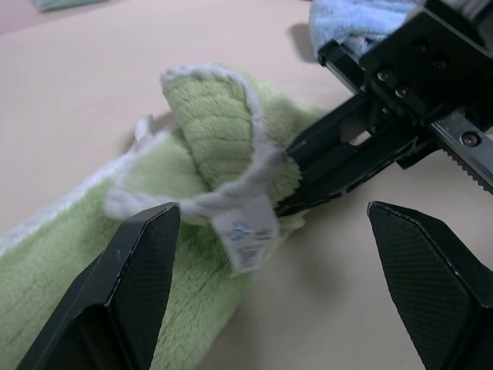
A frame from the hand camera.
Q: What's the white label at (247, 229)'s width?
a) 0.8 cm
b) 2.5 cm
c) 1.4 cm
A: b
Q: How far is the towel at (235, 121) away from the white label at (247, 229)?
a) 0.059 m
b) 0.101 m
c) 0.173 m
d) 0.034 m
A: a
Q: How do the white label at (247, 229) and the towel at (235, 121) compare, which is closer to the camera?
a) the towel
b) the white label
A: b
